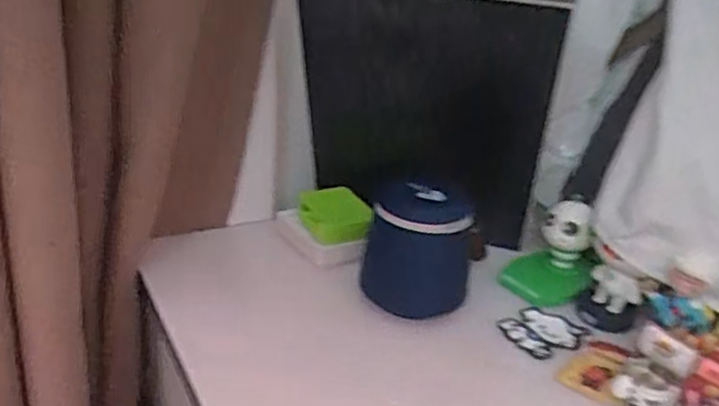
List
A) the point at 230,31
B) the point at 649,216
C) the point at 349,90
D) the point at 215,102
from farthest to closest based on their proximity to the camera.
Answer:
the point at 349,90, the point at 215,102, the point at 649,216, the point at 230,31

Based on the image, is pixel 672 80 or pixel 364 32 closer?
pixel 672 80

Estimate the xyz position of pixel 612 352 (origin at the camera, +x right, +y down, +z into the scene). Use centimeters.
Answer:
(20.1, 11.9, 53.3)

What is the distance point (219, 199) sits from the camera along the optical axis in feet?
2.521

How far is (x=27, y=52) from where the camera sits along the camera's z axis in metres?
0.418

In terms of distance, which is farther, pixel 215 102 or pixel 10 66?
pixel 215 102

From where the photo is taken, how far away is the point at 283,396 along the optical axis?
0.481 metres

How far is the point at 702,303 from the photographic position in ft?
1.667

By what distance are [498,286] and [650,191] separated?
156mm

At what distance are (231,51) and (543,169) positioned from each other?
318 mm

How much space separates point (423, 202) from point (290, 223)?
158mm

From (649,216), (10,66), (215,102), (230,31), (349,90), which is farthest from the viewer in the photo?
(349,90)

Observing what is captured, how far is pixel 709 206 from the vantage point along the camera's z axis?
499 mm

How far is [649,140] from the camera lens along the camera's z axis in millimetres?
503

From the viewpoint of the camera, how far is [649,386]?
1.493 ft

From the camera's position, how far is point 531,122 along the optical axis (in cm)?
58.9

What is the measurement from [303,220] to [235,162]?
4.75 inches

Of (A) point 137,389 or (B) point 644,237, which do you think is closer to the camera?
(B) point 644,237

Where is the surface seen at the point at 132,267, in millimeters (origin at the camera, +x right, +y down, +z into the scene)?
(-203, 58, 587)

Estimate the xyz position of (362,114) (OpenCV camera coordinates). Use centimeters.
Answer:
(0.4, -10.0, 74.9)

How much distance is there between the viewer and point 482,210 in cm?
65.4

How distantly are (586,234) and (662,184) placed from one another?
0.094 meters

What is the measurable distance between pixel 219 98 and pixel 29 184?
19.2cm
